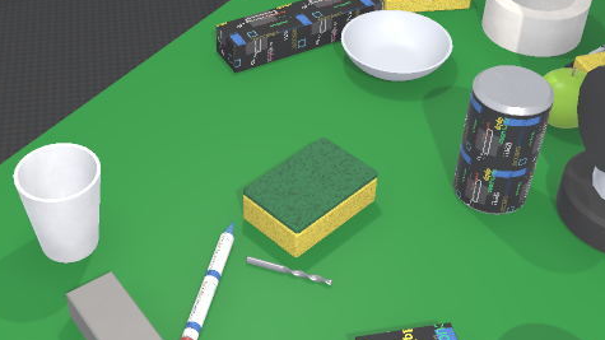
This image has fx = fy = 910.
Input: How far are the bowl near (396, 43) and pixel (331, 149) from each other, in meters?
Output: 0.231 m.
Input: What distance separates the cup near (65, 218) from the camera, in meters?
Output: 0.716 m.
Input: Pixel (527, 14) and pixel (338, 162): which is further from the camera?
Output: Pixel (527, 14).
Input: Give me the range from the camera to the bowl near (396, 43). Report lengths in meters.
Output: 1.008 m.
Input: If you measured from the camera, would pixel (103, 320) or pixel (13, 144) be closer?
Output: Pixel (103, 320).
